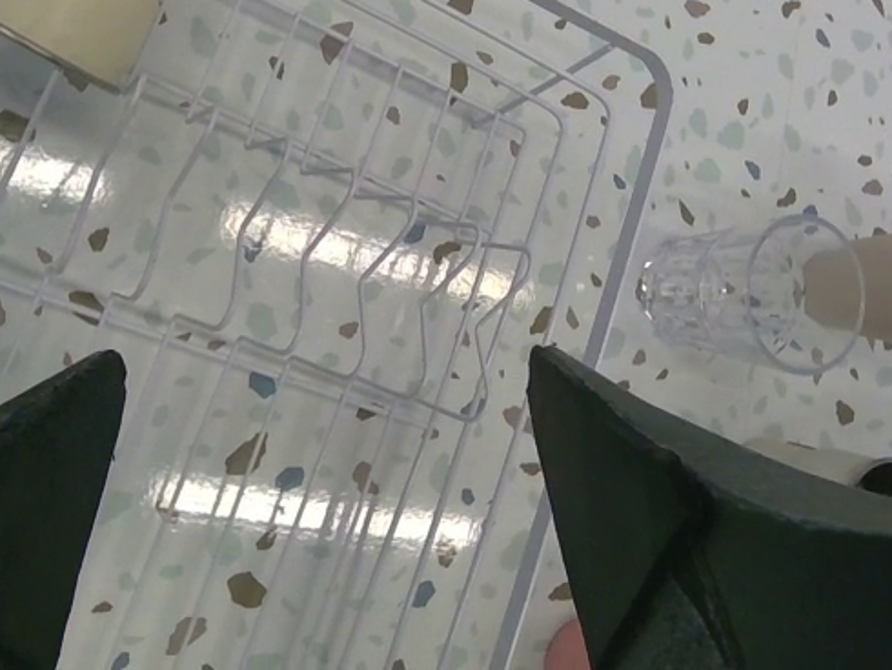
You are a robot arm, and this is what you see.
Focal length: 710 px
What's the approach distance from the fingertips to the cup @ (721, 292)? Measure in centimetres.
14.8
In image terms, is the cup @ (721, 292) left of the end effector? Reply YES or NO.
NO
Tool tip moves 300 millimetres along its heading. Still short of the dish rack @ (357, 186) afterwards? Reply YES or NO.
NO
